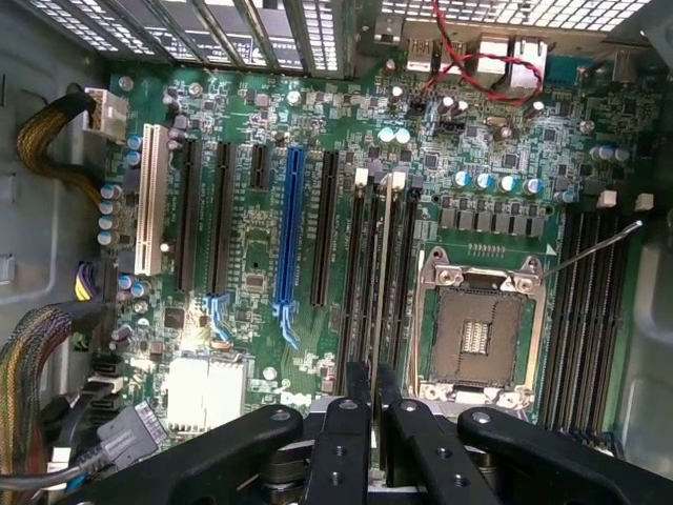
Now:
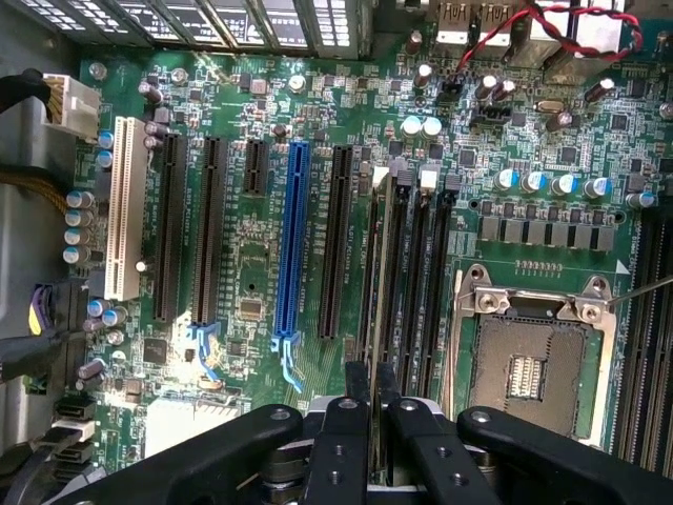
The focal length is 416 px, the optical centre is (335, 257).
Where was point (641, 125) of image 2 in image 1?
[566, 138]
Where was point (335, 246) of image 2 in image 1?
[325, 232]
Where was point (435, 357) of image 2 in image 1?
[404, 321]
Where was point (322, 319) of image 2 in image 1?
[314, 290]
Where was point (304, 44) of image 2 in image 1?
[300, 66]
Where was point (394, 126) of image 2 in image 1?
[373, 135]
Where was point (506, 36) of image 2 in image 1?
[460, 67]
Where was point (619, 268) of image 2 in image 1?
[549, 250]
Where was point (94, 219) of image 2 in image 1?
[122, 208]
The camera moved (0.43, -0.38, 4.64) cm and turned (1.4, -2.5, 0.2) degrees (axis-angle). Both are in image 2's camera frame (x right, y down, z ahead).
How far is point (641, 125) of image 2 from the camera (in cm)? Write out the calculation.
Same point in image 1: (566, 138)
Lens distortion: small
With the camera's turn undone = (566, 138) rotated by (-1.4, 2.5, -0.2) degrees = (588, 145)
Shift in x = 588 - 641 = -53 px
Pixels from centre = 588 - 335 = 253 px
Depth = (focal length * move right - pixels from centre * move ahead) / shift = (416 * 0.43 - 253 * 4.64) / (-53) = (178.88 - 1173.92) / (-53) = -995.04 / (-53) = 18.8 cm
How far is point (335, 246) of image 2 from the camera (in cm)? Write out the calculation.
Same point in image 1: (325, 232)
Lens distortion: small
With the camera's turn undone = (325, 232) rotated by (-1.4, 2.5, -0.2) degrees = (343, 242)
Shift in x = 343 - 335 = 8 px, too small to triangulate
Estimated depth ≈ 19.4 cm
